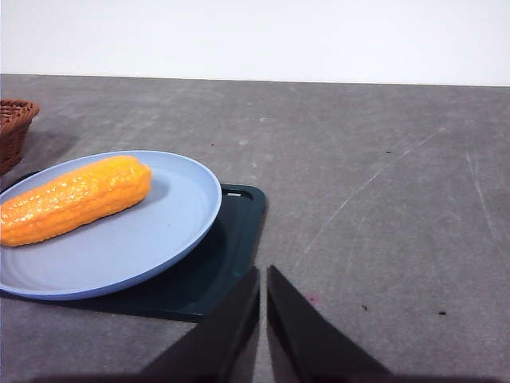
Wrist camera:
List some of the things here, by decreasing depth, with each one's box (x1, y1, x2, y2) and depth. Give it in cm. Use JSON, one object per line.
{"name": "brown wicker basket", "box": [0, 99, 40, 176], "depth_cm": 42.8}
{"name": "yellow corn cob", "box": [0, 155, 151, 247], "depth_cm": 31.0}
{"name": "light blue plate", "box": [0, 151, 222, 300], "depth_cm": 29.8}
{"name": "black tray", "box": [0, 184, 265, 322], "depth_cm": 26.5}

